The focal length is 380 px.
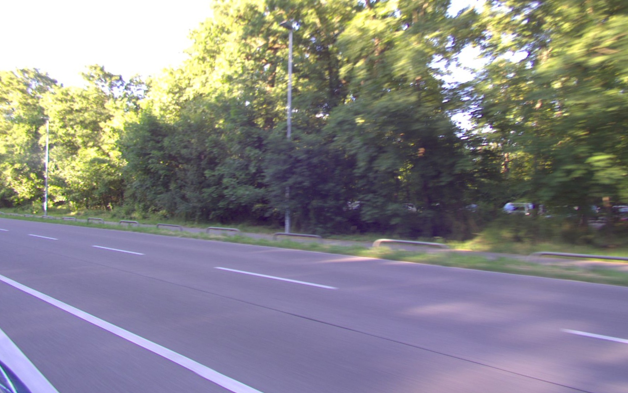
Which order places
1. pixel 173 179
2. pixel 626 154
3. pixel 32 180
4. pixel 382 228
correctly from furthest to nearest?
pixel 32 180 > pixel 173 179 > pixel 382 228 > pixel 626 154

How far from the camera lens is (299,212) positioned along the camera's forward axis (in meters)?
14.8

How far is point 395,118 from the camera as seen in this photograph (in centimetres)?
1111

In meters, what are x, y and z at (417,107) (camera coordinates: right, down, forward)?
(3.01, -2.50, 11.02)

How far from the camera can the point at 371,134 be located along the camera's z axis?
12385mm

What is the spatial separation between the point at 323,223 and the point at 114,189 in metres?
26.0

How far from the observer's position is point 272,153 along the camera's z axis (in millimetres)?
17761

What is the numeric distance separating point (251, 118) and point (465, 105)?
387 inches

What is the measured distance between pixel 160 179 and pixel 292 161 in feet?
42.6

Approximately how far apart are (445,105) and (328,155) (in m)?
5.12

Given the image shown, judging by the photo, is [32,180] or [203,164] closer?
[203,164]

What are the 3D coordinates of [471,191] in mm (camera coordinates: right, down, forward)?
(5466, -185, 13314)

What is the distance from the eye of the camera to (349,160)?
53.3 ft

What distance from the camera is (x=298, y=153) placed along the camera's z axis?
1402 centimetres

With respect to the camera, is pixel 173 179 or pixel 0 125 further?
pixel 0 125

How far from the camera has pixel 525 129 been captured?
12315mm

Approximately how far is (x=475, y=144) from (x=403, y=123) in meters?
3.05

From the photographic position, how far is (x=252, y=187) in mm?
18820

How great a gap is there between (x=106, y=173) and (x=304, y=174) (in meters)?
21.0

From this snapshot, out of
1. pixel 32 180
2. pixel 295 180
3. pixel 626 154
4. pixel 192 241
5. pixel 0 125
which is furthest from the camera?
pixel 0 125

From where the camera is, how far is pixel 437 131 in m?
11.4

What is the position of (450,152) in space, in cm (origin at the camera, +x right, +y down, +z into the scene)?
(430, -134, 1211)

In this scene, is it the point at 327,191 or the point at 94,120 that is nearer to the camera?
the point at 327,191
